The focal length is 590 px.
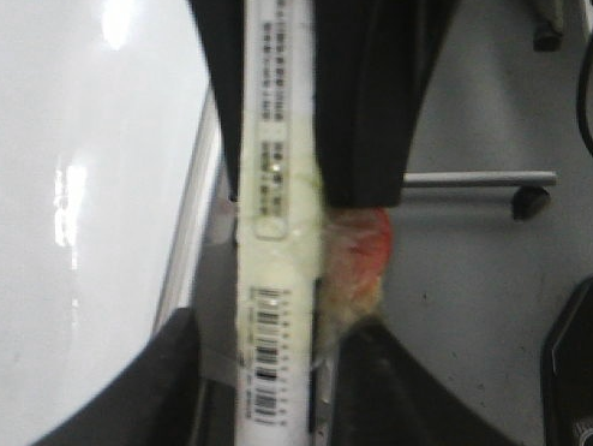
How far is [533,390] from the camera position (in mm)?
1090

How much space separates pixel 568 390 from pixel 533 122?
54.8 centimetres

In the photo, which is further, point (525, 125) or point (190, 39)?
point (525, 125)

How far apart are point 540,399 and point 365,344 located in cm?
108.9

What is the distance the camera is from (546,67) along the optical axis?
1.315m

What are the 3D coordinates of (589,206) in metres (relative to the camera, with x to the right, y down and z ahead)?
(0.569, -0.034, 1.183)

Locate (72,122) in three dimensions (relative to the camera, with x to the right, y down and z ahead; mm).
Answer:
(-134, -60, 347)

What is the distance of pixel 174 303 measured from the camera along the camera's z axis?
13.79 inches

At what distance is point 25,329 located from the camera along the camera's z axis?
312 millimetres

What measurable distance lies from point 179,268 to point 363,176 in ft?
0.875

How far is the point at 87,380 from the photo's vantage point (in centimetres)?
32.3

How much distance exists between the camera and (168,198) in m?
0.367

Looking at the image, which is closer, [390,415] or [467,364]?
[390,415]

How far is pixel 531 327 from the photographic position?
113.0 centimetres

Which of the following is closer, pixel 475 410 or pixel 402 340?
pixel 475 410

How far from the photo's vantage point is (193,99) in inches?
15.41

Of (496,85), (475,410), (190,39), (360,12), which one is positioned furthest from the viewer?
(496,85)

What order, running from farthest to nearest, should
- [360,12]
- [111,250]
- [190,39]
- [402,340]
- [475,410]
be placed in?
1. [402,340]
2. [475,410]
3. [190,39]
4. [111,250]
5. [360,12]

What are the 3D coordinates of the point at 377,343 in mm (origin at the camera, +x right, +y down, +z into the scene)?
(14, 20, 104)

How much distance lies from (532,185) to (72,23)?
1.036 m

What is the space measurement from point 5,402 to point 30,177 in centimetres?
11.8

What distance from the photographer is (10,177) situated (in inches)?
12.73

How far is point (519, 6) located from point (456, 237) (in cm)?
59.2
